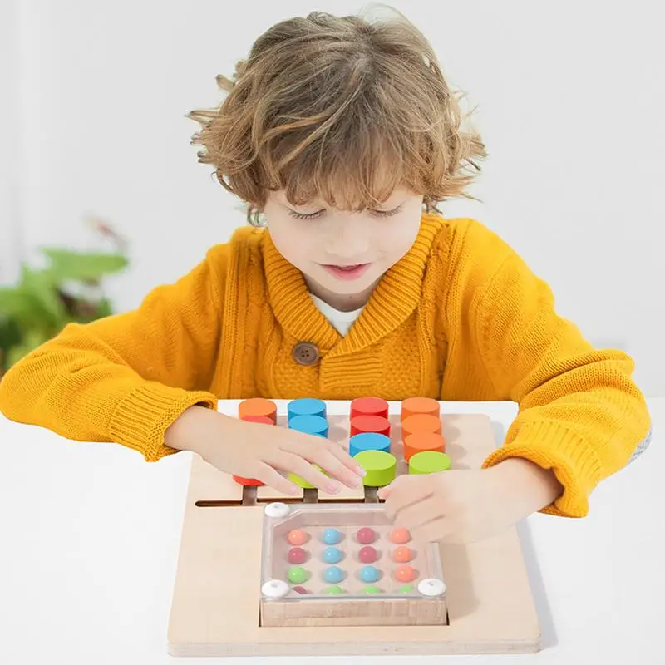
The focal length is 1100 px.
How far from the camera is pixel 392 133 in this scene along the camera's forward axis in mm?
1029

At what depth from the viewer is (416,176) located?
3.45ft

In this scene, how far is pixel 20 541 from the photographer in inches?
40.6

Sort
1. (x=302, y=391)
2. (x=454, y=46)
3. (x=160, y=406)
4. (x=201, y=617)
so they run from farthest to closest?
(x=454, y=46) → (x=302, y=391) → (x=160, y=406) → (x=201, y=617)

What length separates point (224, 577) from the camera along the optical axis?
943 mm

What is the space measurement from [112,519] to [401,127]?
0.47m

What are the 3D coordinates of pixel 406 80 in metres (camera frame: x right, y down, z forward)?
(0.07, -0.24, 1.06)

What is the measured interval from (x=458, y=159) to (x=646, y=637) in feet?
1.69

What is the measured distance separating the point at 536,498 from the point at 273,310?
482 millimetres

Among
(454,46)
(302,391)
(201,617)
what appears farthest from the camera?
(454,46)

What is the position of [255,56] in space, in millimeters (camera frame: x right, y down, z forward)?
(-78, -278, 1105)

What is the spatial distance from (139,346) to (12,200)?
1.30m

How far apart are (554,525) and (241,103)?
52cm

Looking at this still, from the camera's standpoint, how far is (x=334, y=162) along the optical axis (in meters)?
1.01

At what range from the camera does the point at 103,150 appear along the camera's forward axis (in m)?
2.38

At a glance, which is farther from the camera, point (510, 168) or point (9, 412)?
point (510, 168)

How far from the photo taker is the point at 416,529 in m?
0.90

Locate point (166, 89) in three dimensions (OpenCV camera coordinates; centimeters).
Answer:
(-34, -51, 228)

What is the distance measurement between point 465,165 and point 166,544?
0.53 metres

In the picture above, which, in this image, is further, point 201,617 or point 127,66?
point 127,66

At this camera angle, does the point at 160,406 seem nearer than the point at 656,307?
Yes

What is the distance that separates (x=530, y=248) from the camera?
233 centimetres

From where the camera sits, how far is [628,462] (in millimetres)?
1110
